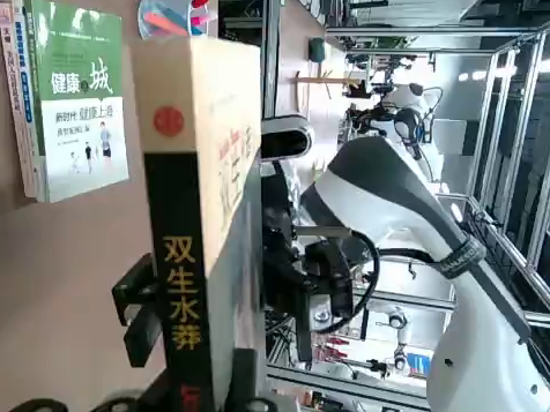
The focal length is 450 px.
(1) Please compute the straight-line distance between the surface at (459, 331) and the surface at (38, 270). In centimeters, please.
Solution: 53.4
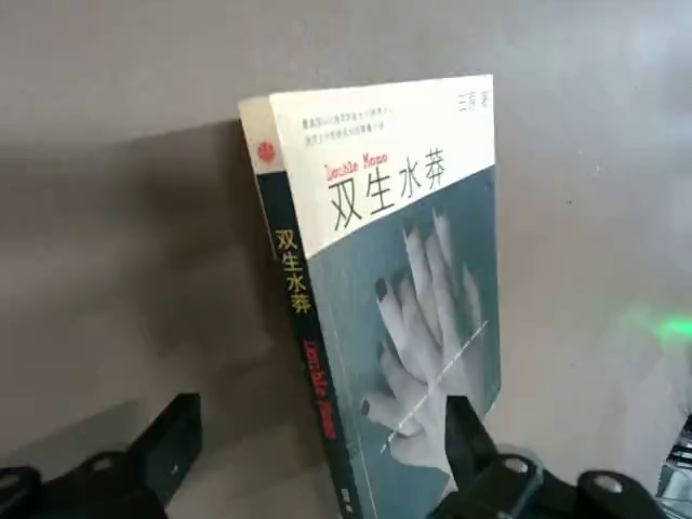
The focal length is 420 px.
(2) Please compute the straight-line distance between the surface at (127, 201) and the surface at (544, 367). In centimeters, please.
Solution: 36.4
